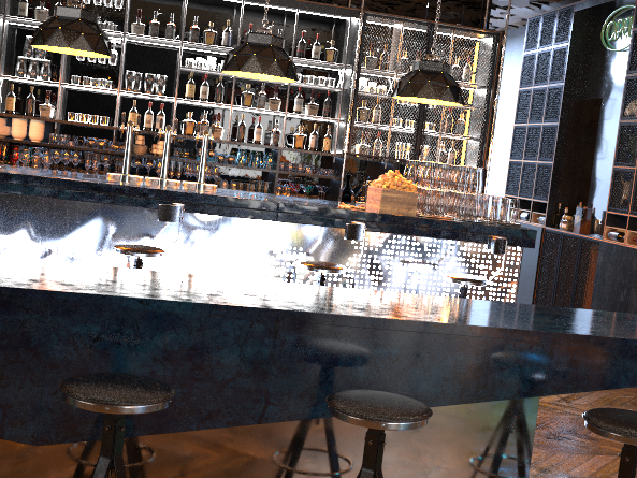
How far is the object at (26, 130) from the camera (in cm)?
936.6
